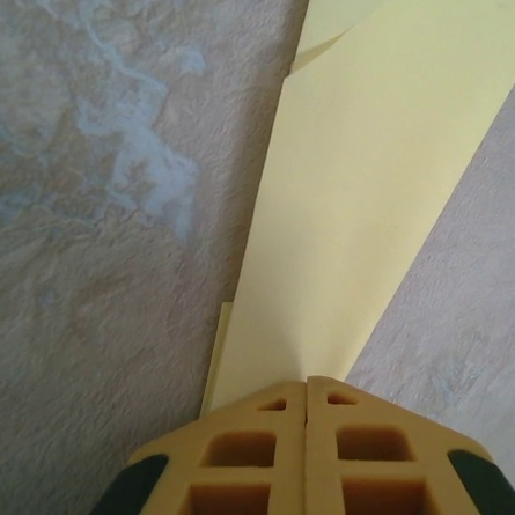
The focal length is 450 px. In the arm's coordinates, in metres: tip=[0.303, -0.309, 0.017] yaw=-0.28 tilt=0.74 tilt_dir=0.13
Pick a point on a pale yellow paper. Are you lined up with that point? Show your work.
Pale yellow paper: at (385, 118)
Going straight down, the gripper lands at: (298, 395)
Gap right in the image ≈ 0.018 m
Gap up in the image ≈ 0.057 m
Image right, in the arm's axes = (cos(yaw), sin(yaw)) = (cos(-0.28), sin(-0.28)) = (0.961, -0.276)
Image up, in the arm's axes = (-sin(yaw), cos(yaw)) = (0.276, 0.961)
Move = gap right · image right + gap up · image up = 0.018 · (0.961, -0.276) + 0.057 · (0.276, 0.961) = (0.033, 0.050) m
Goal = tip + move = (0.303, -0.309) + (0.033, 0.050) = (0.336, -0.259) m
Distance to move = √(0.033² + 0.050²) = 0.060 m
Lined up (within 0.02 m)? 0.060 ≥ 0.02, so no
